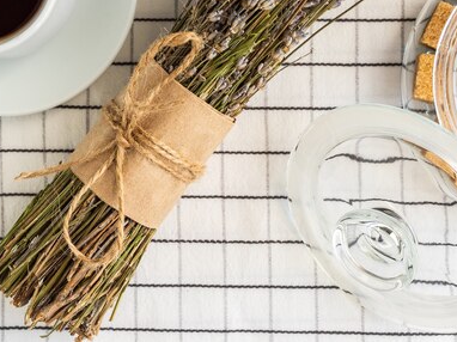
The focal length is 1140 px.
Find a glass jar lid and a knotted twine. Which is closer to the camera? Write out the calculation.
Glass jar lid: at (404, 217), depth ≈ 67.6 cm
Knotted twine: at (132, 142), depth ≈ 61.3 cm
Depths: 61.3 < 67.6
Closer: knotted twine
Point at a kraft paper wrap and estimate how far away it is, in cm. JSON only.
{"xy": [165, 128], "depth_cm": 61.4}
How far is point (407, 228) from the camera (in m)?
0.67
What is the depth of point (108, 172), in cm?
61.9
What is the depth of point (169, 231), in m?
0.68
